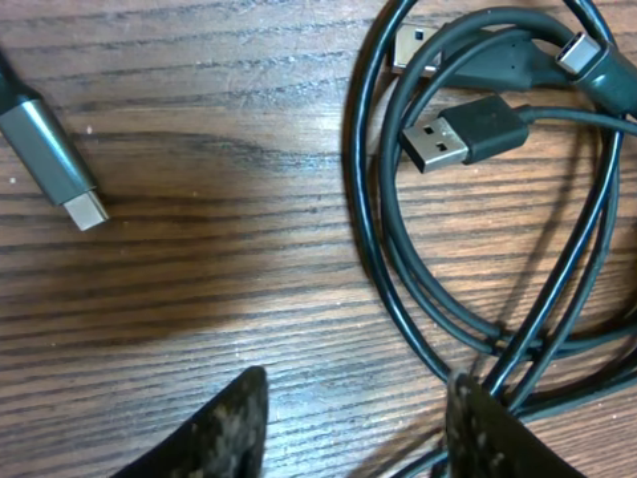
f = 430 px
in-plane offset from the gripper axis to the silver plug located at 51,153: 65 mm to the left, 49 mm up
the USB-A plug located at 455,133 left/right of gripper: right
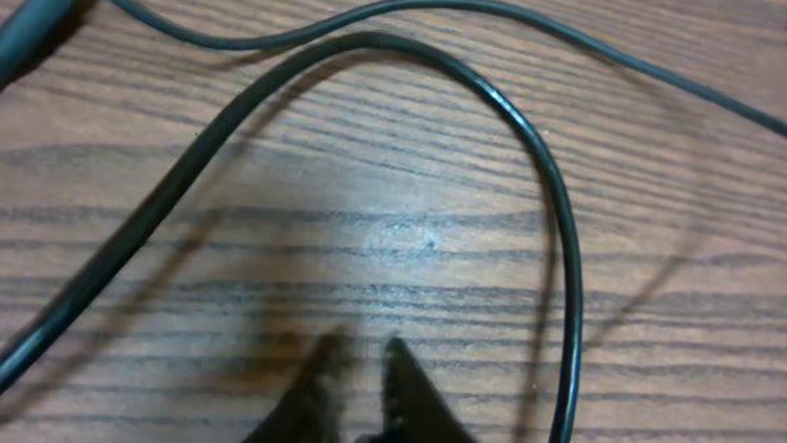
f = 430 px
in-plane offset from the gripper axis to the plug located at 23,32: 93 mm to the left, 63 mm up
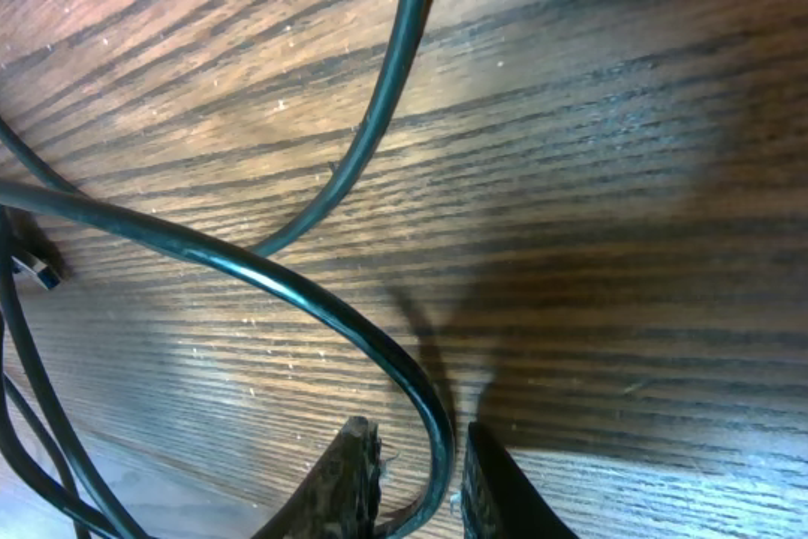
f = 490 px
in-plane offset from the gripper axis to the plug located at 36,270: 126 mm to the left, 6 mm up
